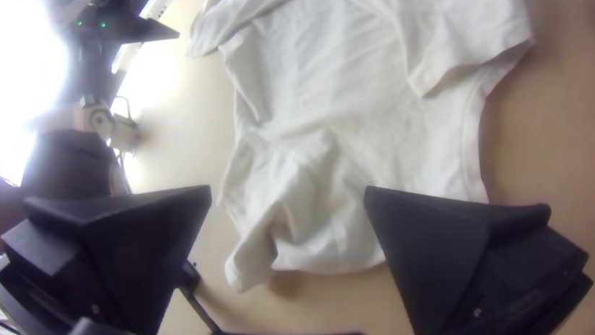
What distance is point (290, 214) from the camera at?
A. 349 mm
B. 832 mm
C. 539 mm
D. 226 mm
D
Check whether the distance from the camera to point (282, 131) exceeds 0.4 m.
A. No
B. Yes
A
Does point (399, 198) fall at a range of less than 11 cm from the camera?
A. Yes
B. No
A
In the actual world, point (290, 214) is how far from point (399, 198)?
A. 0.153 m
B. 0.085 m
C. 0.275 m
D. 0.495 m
A
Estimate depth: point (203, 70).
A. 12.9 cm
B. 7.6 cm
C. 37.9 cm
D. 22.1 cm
C
